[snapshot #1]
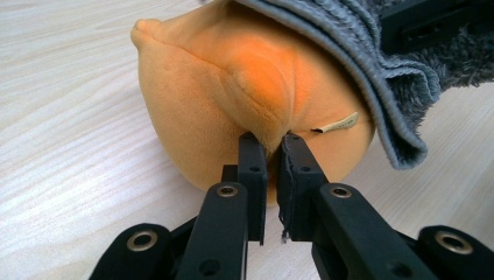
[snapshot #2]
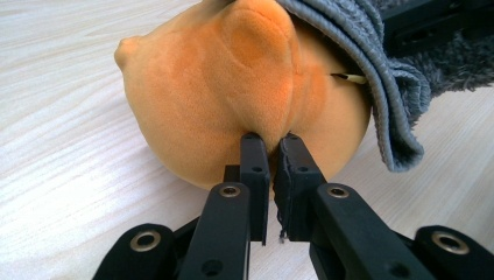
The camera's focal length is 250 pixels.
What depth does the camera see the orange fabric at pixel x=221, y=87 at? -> about 9.5 centimetres
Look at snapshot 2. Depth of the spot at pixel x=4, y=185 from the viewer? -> about 15.8 centimetres
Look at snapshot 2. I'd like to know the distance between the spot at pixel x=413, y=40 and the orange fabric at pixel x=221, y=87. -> about 9.6 centimetres
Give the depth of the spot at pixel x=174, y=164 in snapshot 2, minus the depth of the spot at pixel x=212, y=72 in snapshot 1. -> 2.1 centimetres
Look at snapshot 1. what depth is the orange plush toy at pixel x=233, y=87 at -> about 9.1 centimetres
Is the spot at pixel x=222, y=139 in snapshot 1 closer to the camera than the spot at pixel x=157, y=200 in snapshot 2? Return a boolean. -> true
